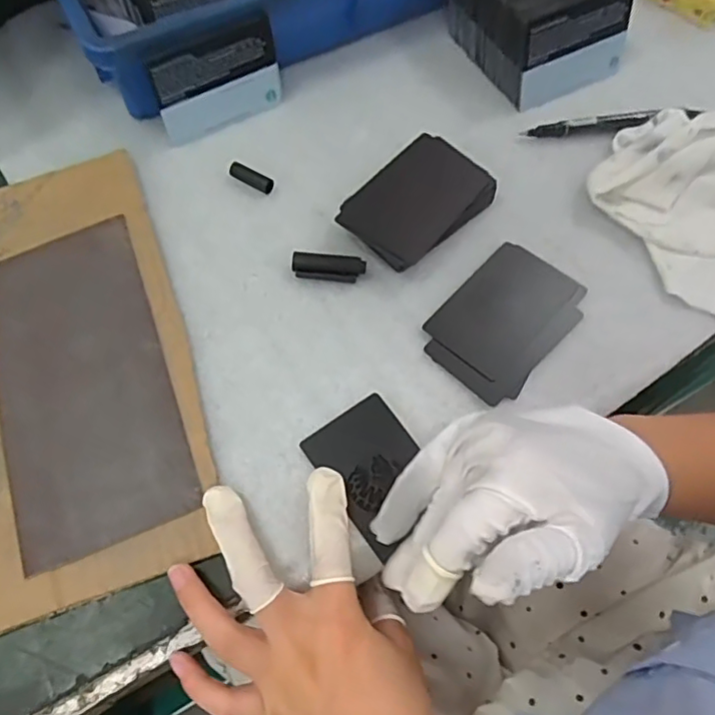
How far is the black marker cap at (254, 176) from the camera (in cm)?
38.5
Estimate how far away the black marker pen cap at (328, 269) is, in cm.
35.5
